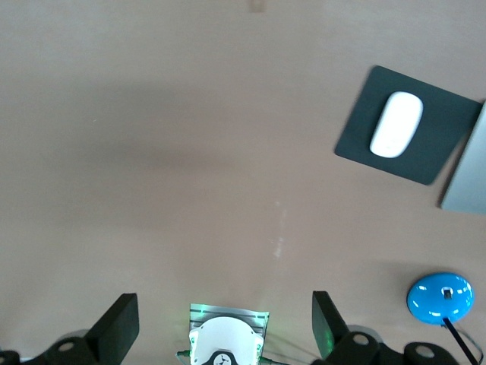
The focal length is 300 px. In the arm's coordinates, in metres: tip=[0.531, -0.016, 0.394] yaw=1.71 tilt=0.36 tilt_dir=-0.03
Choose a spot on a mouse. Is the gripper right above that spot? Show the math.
Mouse: at (396, 123)
Where the gripper would land: (252, 125)
Offset right in the picture: about 0.242 m
Offset up in the picture: about 0.007 m
Picture right, in the arm's axes = (cos(yaw), sin(yaw)) = (cos(1.71), sin(1.71)) = (-0.139, 0.990)
Picture up, in the arm's axes = (-sin(yaw), cos(yaw)) = (-0.990, -0.139)
Move = offset right * picture right + offset up * picture up = 0.242 * (-0.139, 0.990) + 0.007 * (-0.990, -0.139) = (-0.041, 0.239) m
Target = tip + move = (0.531, -0.016) + (-0.041, 0.239) = (0.490, 0.223) m
Length of the move = sqrt((-0.041)^2 + 0.239^2) = 0.242 m
Lined up (within 0.02 m)? 0.242 >= 0.02, so no
